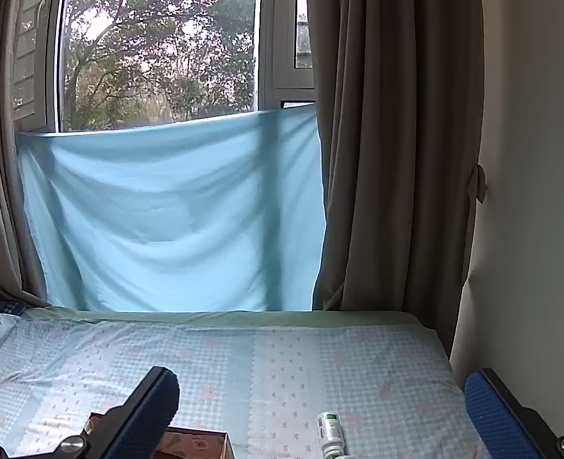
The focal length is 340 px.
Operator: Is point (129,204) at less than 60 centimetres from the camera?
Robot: No.
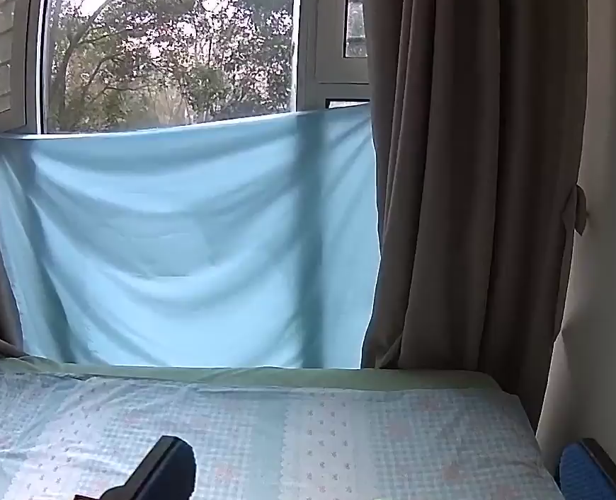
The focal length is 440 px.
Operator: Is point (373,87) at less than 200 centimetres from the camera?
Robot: Yes.
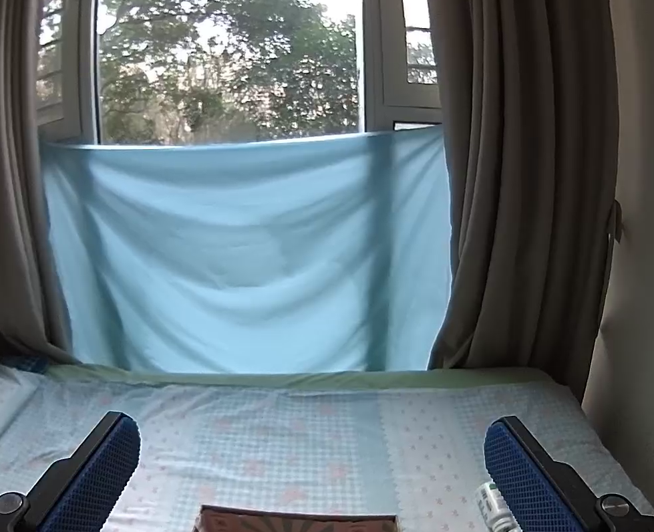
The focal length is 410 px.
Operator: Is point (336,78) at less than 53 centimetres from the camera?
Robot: No.
